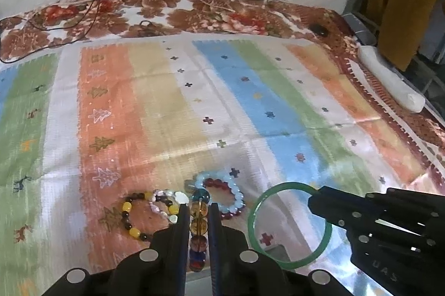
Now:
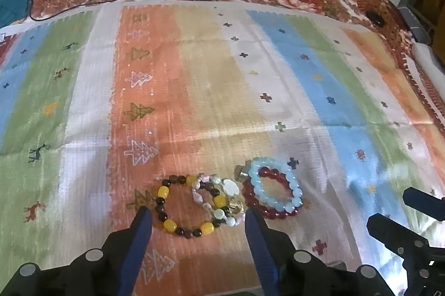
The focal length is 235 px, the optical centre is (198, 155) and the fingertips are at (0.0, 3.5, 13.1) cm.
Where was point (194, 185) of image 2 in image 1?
[151, 199]
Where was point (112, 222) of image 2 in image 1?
[88, 235]
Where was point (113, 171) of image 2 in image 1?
[85, 194]
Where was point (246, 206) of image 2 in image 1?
[195, 211]
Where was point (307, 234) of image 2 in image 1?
[253, 229]
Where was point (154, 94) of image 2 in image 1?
[113, 127]
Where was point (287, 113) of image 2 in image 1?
[228, 131]
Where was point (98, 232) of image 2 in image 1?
[77, 245]
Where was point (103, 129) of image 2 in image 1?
[74, 161]
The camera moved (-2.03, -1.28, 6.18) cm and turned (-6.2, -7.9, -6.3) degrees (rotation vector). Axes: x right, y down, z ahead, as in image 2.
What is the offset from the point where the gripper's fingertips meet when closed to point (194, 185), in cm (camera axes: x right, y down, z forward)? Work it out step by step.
Same point in image 1: (151, 199)
Lens distortion: too large to triangulate
Estimated depth ≈ 26.5 cm
Right of the camera = (x − centre x) × depth ÷ focal length = (194 − 198) × 26.5 ÷ 235 = -0.5 cm
Down from the camera = (y − centre y) × depth ÷ focal length = (185 − 155) × 26.5 ÷ 235 = 3.4 cm
From the fingertips = (right, down, depth) − fingertips = (-0.5, 3.4, 26.5) − (0.0, 3.5, 13.1) = (-0.5, -0.1, 13.4) cm
If I closed now, would that point be between the fingertips? no
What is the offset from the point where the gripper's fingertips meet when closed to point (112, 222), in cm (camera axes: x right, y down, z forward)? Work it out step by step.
Same point in image 1: (88, 235)
Lens distortion: too large to triangulate
Estimated depth ≈ 23.6 cm
Right of the camera ≈ -9.3 cm
Down from the camera ≈ 7.3 cm
From the fingertips = (right, down, depth) − fingertips = (-9.3, 7.3, 23.6) − (0.0, 3.5, 13.1) = (-9.3, 3.8, 10.5) cm
If I closed now, would that point be between the fingertips? no
